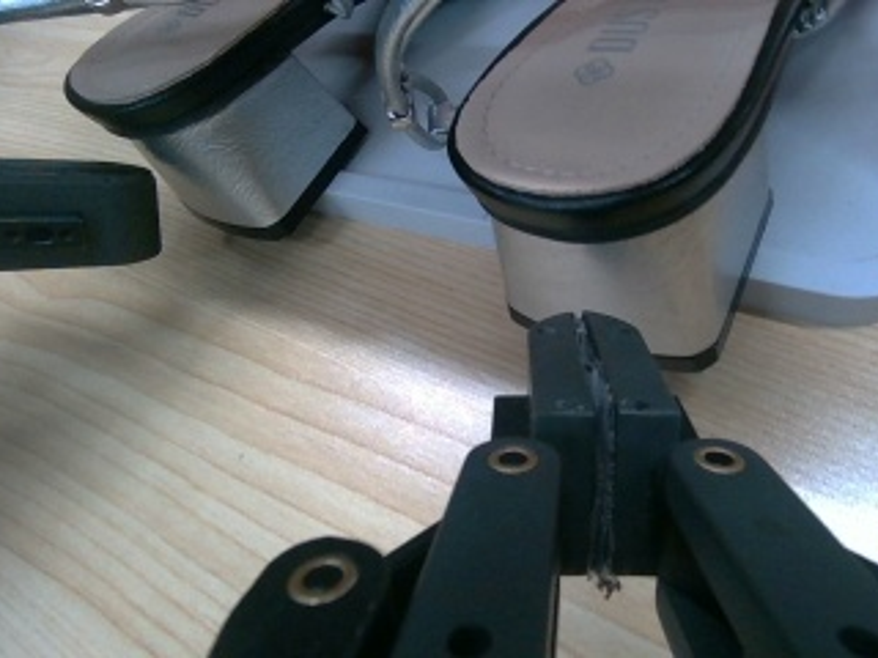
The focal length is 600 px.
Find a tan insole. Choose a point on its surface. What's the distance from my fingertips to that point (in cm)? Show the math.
Where the fingertips would meet: at (575, 362), depth ≈ 11.2 cm
Tan insole: at (604, 102), depth ≈ 10.5 cm
Ahead = object depth - fingertip depth = 10.5 - 11.2 = -0.7 cm
Right of the fingertips ≈ 0.5 cm
Down from the fingertips ≈ -4.6 cm
Total distance = sqrt(ahead^2 + right^2 + down^2) = sqrt((-0.7)^2 + 0.5^2 + (-4.6)^2) = 4.7 cm
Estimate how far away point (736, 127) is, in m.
0.095
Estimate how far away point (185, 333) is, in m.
0.192
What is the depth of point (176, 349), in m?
0.189
